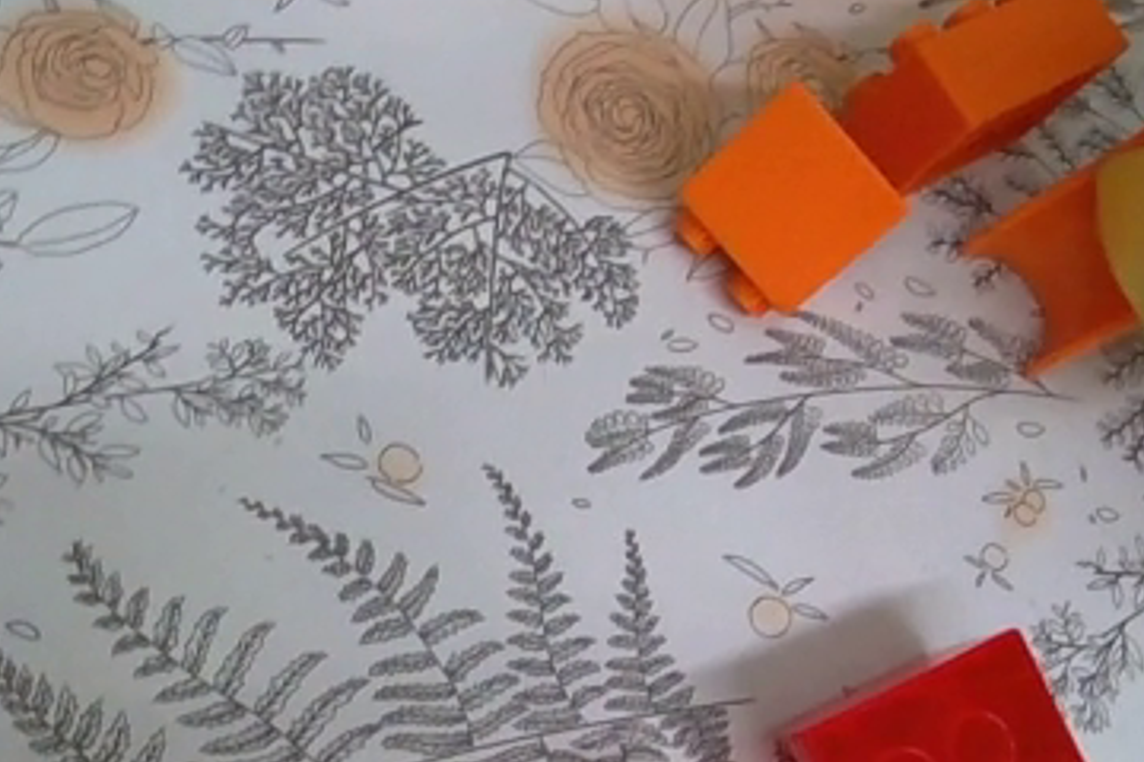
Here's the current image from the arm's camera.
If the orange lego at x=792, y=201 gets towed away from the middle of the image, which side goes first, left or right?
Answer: right
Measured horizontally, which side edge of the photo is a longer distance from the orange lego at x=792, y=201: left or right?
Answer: left
